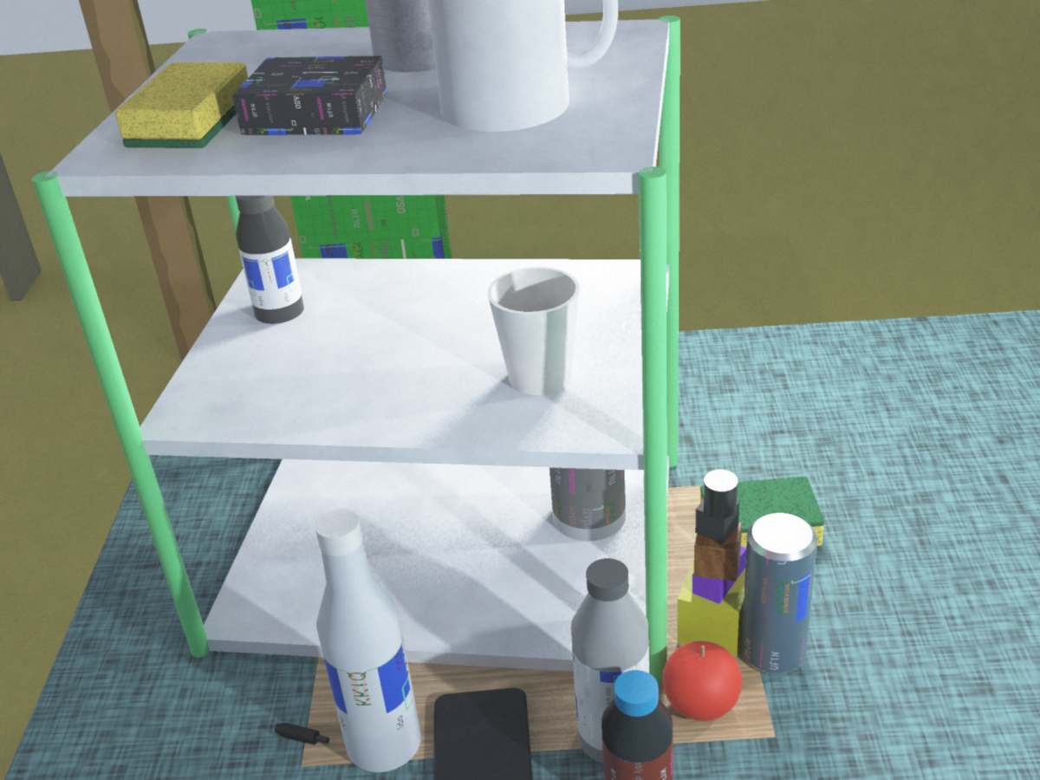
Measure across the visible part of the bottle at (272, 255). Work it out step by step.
True span ≈ 4.3 cm
Edges: (241, 263), (292, 251)
Apparent span = √((292 - 241)² + (263 - 251)²) = 52 px
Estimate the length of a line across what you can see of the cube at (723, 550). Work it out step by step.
True span ≈ 3.6 cm
Edges: (694, 549), (740, 552)
Apparent span = √((740 - 694)² + (552 - 549)²) = 46 px
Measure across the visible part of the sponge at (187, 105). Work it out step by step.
True span ≈ 7.5 cm
Edges: (121, 105), (233, 105)
Apparent span = 233 - 121 = 112 px
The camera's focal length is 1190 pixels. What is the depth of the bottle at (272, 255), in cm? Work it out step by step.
Distance = focal length × true span / apparent span = 1190 × 4.3 / 52 = 98.4 cm
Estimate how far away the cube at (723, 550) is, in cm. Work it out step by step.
Distance = focal length × true span / apparent span = 1190 × 3.6 / 46 = 93.1 cm
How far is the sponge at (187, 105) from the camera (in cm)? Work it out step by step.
Distance = focal length × true span / apparent span = 1190 × 7.5 / 112 = 79.7 cm
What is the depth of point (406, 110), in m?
0.829
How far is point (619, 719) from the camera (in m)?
0.822
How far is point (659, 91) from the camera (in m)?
0.824
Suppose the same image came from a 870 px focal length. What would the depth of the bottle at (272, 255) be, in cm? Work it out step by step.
Distance = focal length × true span / apparent span = 870 × 4.3 / 52 = 71.9 cm
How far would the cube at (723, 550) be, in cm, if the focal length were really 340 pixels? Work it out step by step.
Distance = focal length × true span / apparent span = 340 × 3.6 / 46 = 26.6 cm
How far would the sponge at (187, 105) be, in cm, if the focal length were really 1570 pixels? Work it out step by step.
Distance = focal length × true span / apparent span = 1570 × 7.5 / 112 = 105.1 cm
